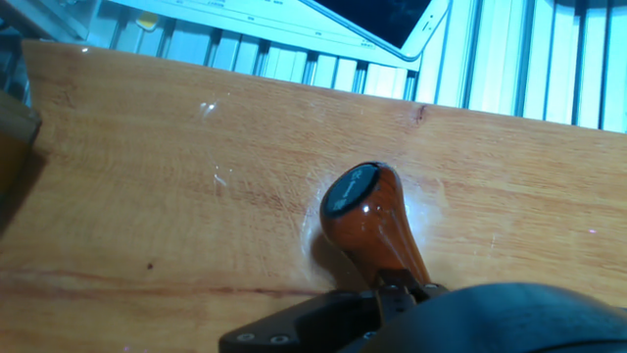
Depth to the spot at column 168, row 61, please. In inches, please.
16 in

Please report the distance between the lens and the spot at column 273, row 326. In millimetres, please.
113 mm

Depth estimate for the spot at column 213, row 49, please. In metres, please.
0.40 m

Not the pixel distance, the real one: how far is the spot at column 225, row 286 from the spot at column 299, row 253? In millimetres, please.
64 mm

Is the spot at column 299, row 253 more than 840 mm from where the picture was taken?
nope

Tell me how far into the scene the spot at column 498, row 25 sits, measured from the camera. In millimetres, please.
394 mm

